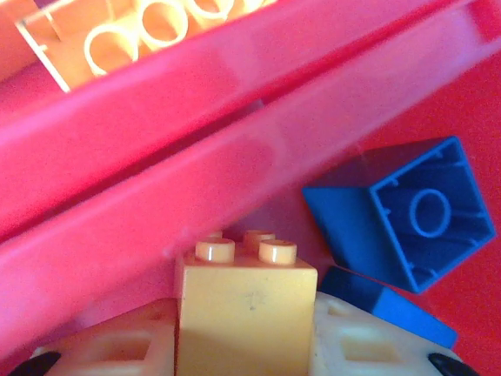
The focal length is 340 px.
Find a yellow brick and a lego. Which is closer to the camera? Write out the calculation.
Yellow brick: pixel (244, 336), depth ≈ 7.2 cm
Lego: pixel (399, 211), depth ≈ 9.5 cm
Comparison: 7.2 < 9.5
Closer to the camera: yellow brick
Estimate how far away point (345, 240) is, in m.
0.112
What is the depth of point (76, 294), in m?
0.047
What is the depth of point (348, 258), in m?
0.116
